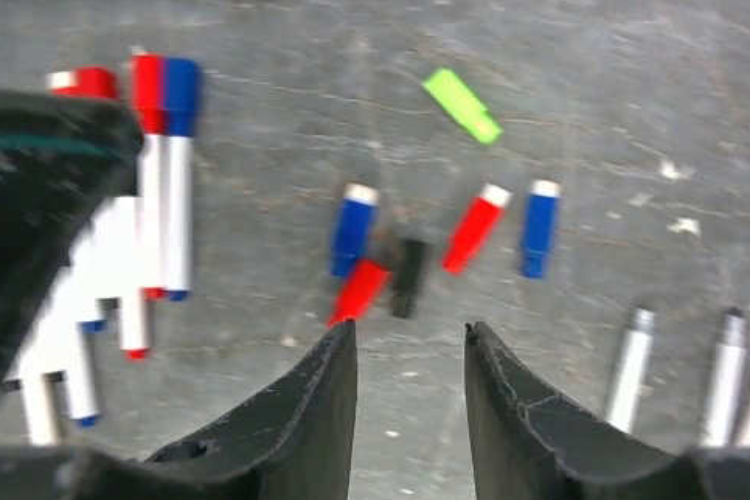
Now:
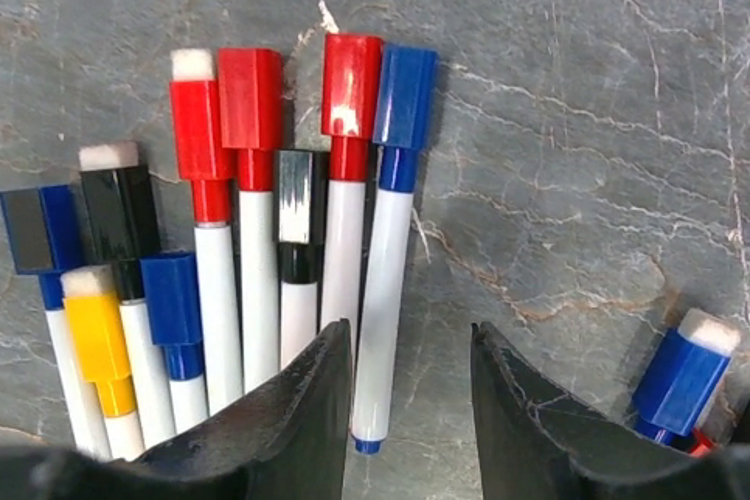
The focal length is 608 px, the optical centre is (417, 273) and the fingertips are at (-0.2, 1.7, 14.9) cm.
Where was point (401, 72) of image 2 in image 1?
[174, 70]
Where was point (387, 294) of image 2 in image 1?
[179, 197]
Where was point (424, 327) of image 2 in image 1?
[208, 221]
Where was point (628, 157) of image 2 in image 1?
[308, 109]
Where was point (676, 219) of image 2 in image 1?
[341, 139]
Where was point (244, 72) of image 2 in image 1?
[91, 80]
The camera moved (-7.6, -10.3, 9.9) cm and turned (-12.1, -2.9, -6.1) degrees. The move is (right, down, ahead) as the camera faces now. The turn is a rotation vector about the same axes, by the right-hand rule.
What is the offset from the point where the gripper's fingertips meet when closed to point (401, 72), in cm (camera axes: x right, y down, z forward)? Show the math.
In image 1: (174, 70)
Lens distortion: small
Without the rotation = (174, 70) rotated by (12.1, 2.9, 6.1) degrees = (218, -107)
Shift in x = 218 - 401 = -183 px
Pixels from centre = 218 - 417 = -199 px
Depth = (focal length · move right - pixels from centre · move ahead) / shift = (608 · (-7.6) - (-199) · 9.9) / (-183) = (-4620.8 - (-1970.1)) / (-183) = -2650.7 / (-183) = 14.5 cm
Right of the camera = (x - centre x) · depth / focal length = (401 - 417) · 14.5 / 608 = -0.4 cm
Down from the camera = (y - centre y) · depth / focal length = (72 - 273) · 14.5 / 608 = -4.8 cm
From the fingertips = (right, down, depth) - fingertips = (-0.4, -4.8, 14.5) - (-0.2, 1.7, 14.9) = (-0.2, -6.5, -0.4) cm
Between the fingers? no
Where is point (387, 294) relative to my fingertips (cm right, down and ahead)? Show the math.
In image 1: (179, 197)
Lens distortion: small
Without the rotation = (179, 197) rotated by (12.1, 2.9, 6.1) degrees = (219, 39)
Shift in y = 39 - 294 = -255 px
Pixels from centre = 39 - 273 = -234 px
Depth = (focal length · move down - pixels from centre · move ahead) / shift = (608 · (-10.3) - (-234) · 9.9) / (-255) = (-6262.4 - (-2316.6)) / (-255) = -3945.8 / (-255) = 15.5 cm
Right of the camera = (x - centre x) · depth / focal length = (387 - 417) · 15.5 / 608 = -0.8 cm
Down from the camera = (y - centre y) · depth / focal length = (294 - 273) · 15.5 / 608 = 0.5 cm
From the fingertips = (right, down, depth) - fingertips = (-0.8, 0.5, 15.5) - (-0.2, 1.7, 14.9) = (-0.6, -1.2, 0.6) cm
Between the fingers? maybe
